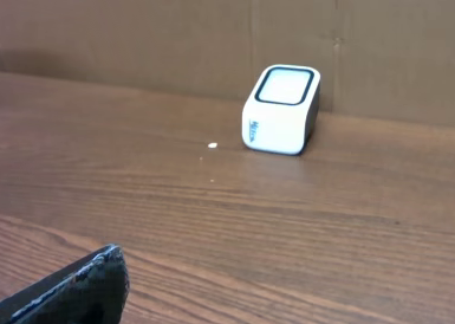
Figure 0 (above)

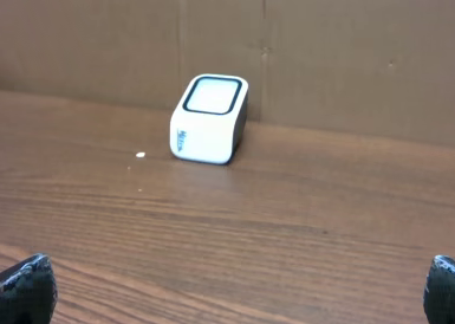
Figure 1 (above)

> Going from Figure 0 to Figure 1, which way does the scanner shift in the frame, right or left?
left
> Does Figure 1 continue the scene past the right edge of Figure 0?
yes
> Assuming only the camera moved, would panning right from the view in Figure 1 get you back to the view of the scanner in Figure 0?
no
